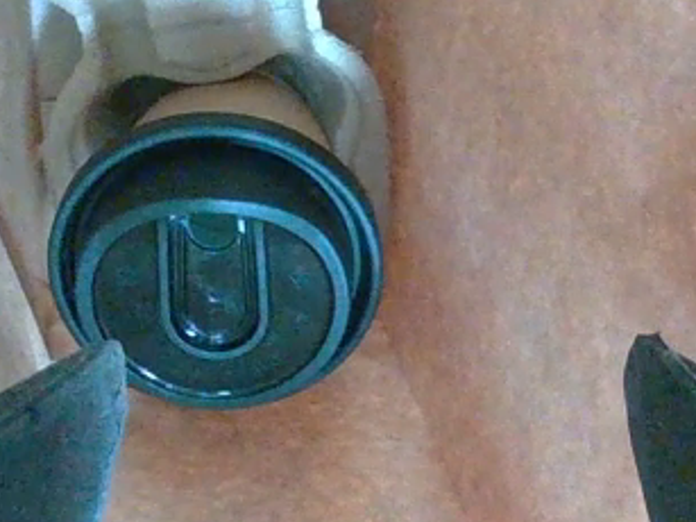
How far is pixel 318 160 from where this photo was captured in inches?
8.90

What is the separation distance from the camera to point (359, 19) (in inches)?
12.16

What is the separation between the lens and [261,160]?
226mm

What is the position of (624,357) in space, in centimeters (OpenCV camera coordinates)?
(5.6, 1.9, 17.8)

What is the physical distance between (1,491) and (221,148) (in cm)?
13.5

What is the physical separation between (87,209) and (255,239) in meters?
0.043

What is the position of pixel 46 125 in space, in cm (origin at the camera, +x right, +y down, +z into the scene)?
(-10.2, -4.6, 30.6)

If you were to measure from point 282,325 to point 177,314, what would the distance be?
2.7 centimetres

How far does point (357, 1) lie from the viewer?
306 mm

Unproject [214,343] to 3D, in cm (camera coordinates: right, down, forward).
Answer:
(-3.5, 2.1, 23.4)

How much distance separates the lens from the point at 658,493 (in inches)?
5.12

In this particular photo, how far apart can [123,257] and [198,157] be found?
3.1 centimetres

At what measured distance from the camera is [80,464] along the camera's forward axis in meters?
0.128

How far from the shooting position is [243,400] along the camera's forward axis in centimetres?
23.8

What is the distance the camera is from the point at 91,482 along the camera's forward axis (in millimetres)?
134

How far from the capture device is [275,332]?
23.4 centimetres

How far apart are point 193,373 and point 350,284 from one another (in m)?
0.047
